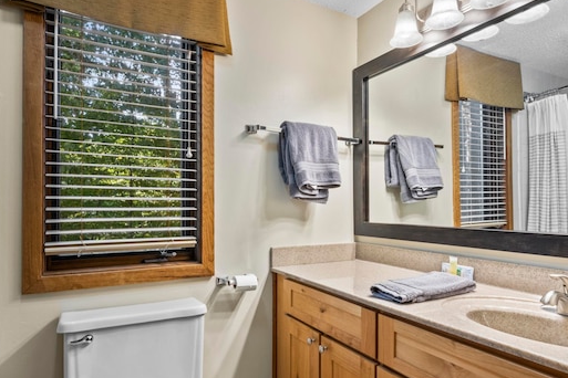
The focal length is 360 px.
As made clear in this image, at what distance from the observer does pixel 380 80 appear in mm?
2025

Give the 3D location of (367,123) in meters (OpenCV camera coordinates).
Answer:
(0.47, -0.37, 2.09)

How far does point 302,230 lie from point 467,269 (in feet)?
2.68

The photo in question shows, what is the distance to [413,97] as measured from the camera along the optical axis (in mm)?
1854

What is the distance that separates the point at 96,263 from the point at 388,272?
130 cm

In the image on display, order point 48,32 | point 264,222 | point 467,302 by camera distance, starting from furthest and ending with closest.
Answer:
point 264,222
point 48,32
point 467,302

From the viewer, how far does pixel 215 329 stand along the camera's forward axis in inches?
67.1

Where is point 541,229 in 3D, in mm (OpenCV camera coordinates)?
(924, 146, 1296)

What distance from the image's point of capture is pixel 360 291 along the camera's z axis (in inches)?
52.0

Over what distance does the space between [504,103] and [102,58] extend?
1.66 metres

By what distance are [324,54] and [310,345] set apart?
1541 millimetres

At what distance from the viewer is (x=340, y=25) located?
215cm

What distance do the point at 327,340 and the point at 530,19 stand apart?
4.70 ft

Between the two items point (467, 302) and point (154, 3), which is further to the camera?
point (154, 3)

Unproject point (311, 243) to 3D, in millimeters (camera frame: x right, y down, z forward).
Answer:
(152, 302, 1982)

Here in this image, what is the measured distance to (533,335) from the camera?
1.11 meters

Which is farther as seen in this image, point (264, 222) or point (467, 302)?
point (264, 222)

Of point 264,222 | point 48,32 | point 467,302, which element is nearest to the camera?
point 467,302

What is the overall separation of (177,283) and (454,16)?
1.66 m

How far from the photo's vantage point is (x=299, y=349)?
1596 millimetres

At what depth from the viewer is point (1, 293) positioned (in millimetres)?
1327

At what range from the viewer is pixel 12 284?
1342 mm

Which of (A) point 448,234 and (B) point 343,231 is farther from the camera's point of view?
(B) point 343,231
